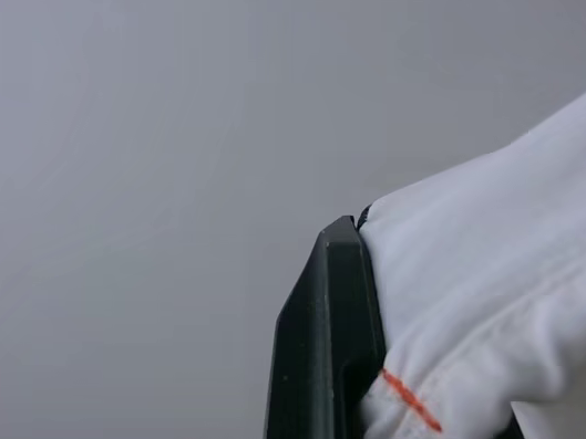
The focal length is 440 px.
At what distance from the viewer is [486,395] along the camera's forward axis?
64 millimetres

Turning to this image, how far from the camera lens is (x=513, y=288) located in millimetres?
68

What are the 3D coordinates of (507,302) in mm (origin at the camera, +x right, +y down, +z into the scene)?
(34, 13, 67)

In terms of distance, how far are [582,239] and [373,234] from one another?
0.035 m

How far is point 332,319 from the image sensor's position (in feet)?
0.214

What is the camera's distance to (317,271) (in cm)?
7.3

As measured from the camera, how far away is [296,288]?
3.05 inches

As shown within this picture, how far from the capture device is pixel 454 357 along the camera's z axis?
0.214 ft

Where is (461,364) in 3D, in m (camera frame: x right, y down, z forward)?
(0.025, 0.022, 0.065)

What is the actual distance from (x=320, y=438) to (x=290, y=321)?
0.020m

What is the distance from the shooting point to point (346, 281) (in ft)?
0.225

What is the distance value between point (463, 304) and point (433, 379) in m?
0.013

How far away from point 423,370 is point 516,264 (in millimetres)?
24

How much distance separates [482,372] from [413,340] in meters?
0.011

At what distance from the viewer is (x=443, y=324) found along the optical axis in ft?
0.218

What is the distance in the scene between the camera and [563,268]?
0.222 feet

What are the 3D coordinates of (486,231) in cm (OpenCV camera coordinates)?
(3.5, 0.2, 7.7)
